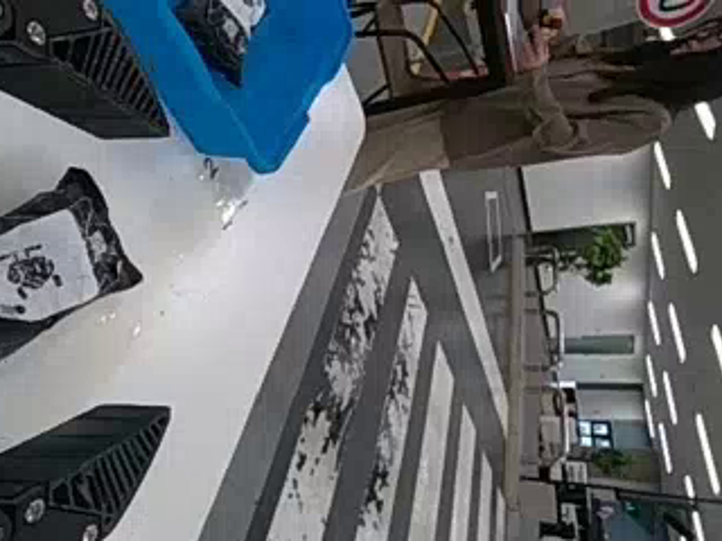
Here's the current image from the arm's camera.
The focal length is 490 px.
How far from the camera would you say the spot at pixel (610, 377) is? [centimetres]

~920.7 cm

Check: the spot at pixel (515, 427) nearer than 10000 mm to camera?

Yes

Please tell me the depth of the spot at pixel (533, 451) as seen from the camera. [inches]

~279.9 in

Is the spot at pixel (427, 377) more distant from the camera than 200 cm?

Yes

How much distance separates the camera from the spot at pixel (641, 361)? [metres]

~8.947 m

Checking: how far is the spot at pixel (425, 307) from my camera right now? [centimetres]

~369.9 cm

